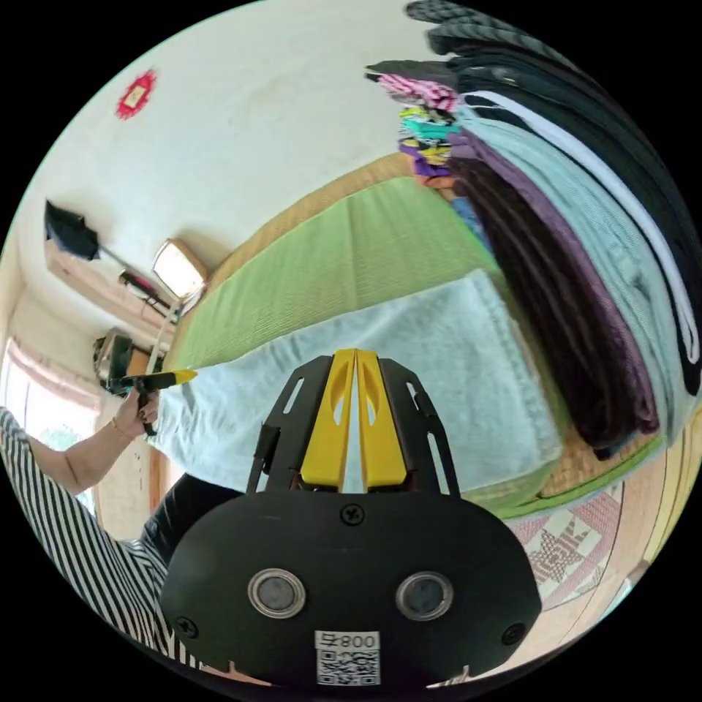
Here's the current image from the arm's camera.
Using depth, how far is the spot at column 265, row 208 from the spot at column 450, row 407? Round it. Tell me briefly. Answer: Best guess: 90cm.
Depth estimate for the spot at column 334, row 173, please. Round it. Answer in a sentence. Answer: The spot at column 334, row 173 sits about 56cm away.
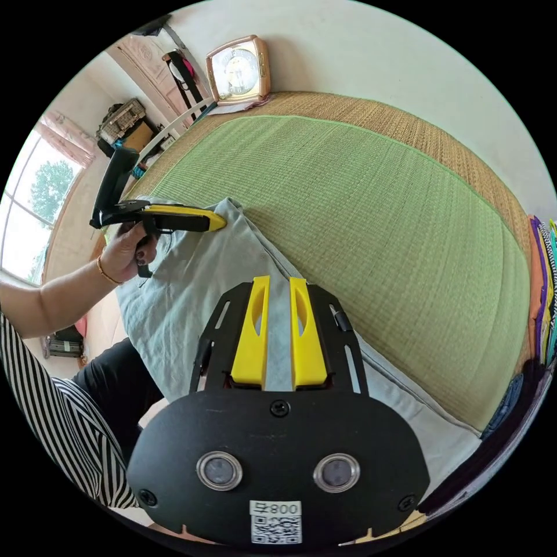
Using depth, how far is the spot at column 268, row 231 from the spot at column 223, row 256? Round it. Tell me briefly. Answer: Best guess: 8cm.
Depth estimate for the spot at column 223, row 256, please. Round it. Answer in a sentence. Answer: The spot at column 223, row 256 sits about 23cm away.
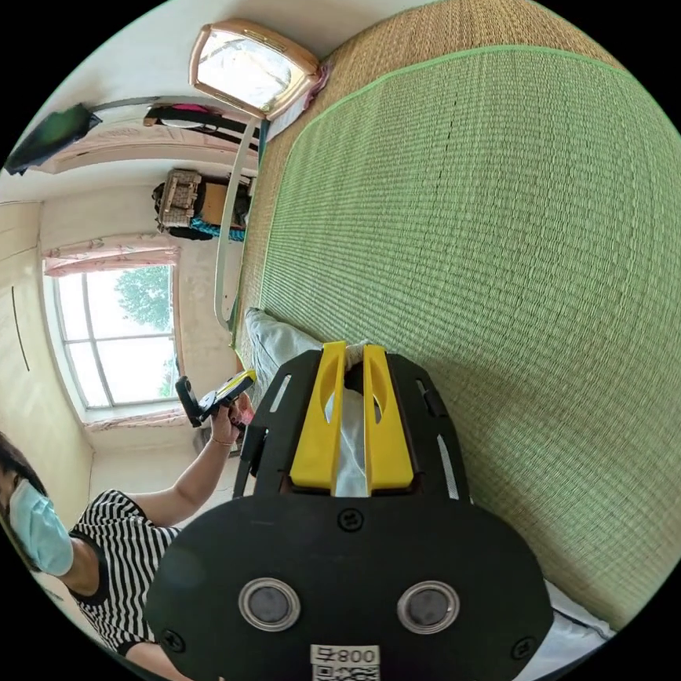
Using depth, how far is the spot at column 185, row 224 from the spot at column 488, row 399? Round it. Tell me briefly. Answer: Best guess: 209cm.
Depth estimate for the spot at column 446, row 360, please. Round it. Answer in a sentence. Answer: The spot at column 446, row 360 sits about 15cm away.
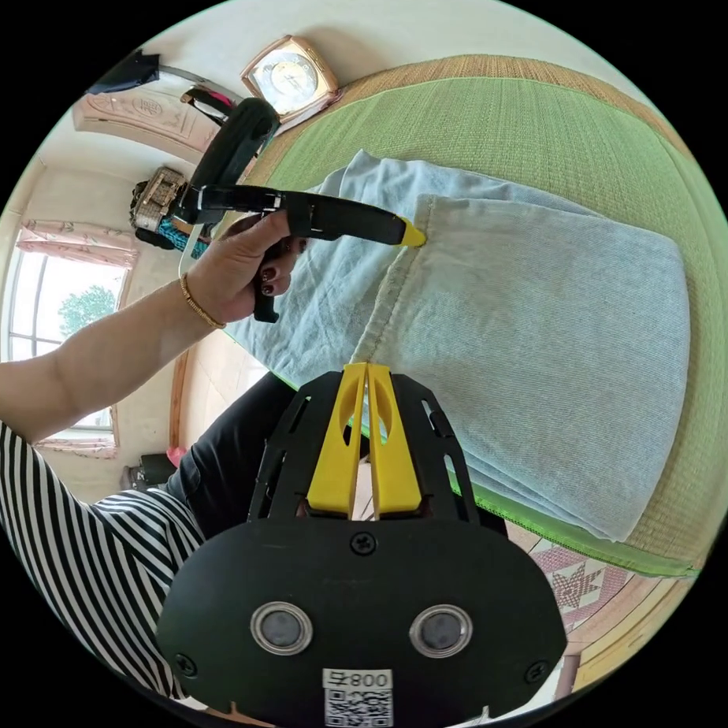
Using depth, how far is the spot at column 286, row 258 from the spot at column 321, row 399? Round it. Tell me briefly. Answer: Best guess: 13cm.
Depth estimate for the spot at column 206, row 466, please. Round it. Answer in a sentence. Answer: The spot at column 206, row 466 sits about 24cm away.
